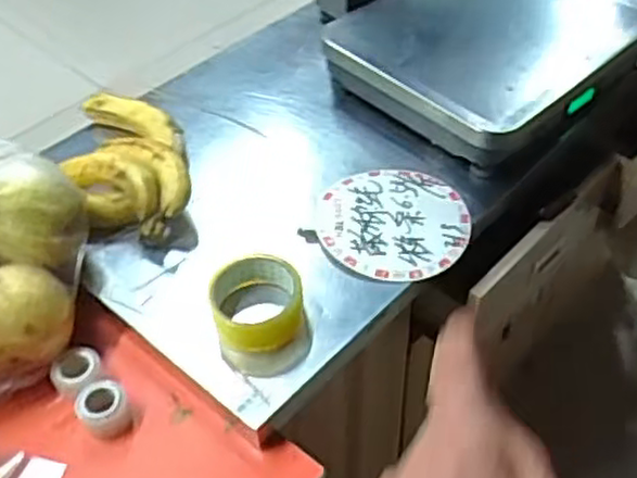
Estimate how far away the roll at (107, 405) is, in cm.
68.6
